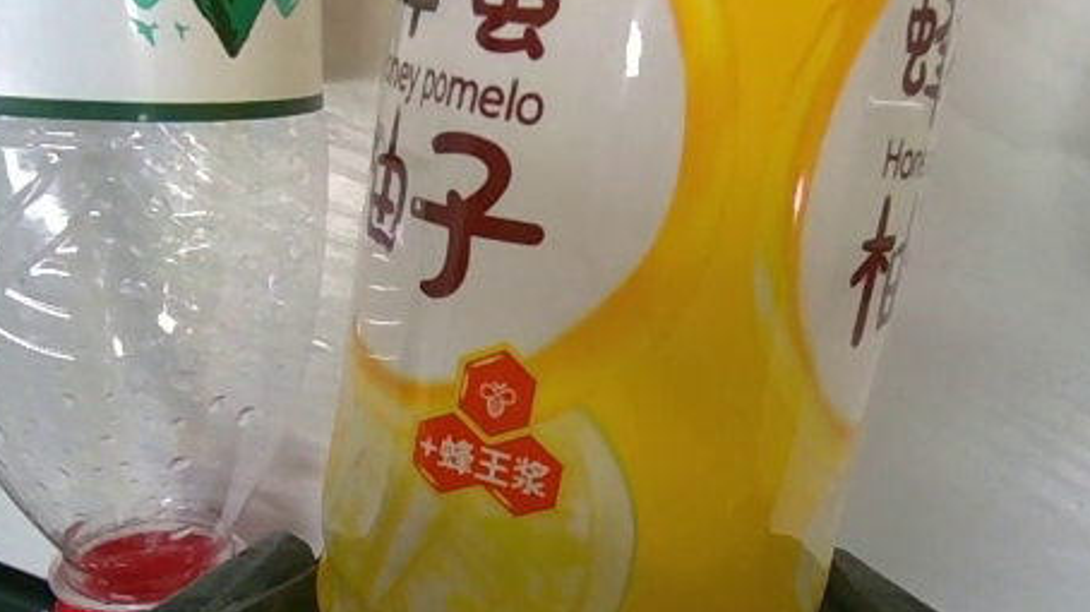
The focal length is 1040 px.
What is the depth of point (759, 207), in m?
0.09
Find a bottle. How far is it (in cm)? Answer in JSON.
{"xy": [668, 63], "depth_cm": 8.3}
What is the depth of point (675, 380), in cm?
9.2
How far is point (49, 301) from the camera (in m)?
0.14
